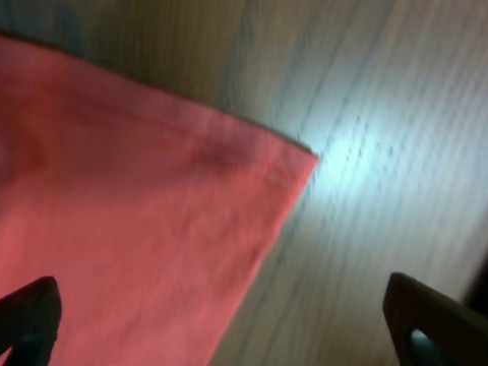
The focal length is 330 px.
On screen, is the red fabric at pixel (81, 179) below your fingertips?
no
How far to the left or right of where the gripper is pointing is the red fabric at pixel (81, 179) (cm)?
left 5.8 cm
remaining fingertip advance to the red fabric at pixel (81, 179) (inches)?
2.1 in
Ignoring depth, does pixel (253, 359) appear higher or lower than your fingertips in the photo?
lower
